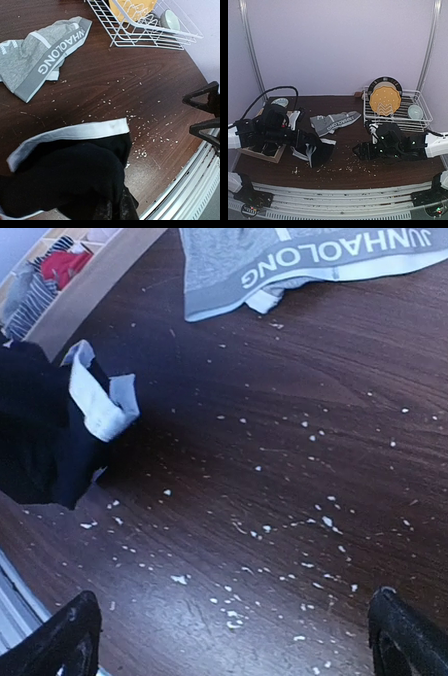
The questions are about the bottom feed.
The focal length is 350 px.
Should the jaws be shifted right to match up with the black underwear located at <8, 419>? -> nope
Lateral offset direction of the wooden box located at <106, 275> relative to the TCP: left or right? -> left
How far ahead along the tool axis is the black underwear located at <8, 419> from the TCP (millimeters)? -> approx. 113 mm
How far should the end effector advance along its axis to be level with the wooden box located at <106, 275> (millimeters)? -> approx. 379 mm
